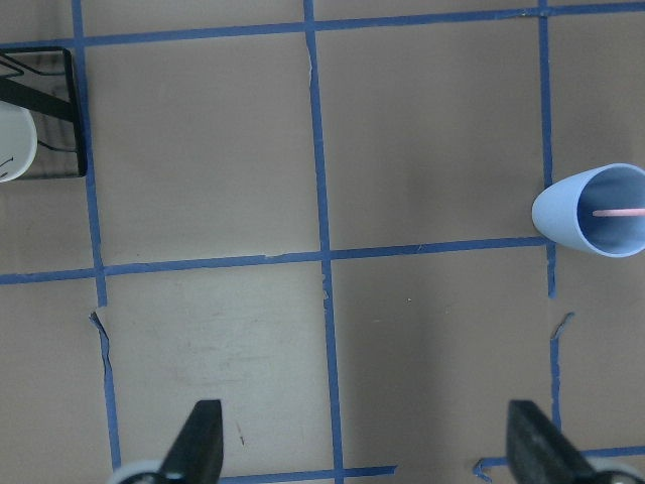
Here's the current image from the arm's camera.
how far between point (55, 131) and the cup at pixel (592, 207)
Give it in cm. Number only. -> 55.6
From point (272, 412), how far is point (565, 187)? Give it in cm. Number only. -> 37.0
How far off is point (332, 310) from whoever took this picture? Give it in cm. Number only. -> 49.9
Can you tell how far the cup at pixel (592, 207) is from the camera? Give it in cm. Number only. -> 47.7
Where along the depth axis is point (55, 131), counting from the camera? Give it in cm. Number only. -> 48.2
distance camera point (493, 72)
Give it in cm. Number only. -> 48.6
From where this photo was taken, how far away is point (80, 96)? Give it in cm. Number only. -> 48.3
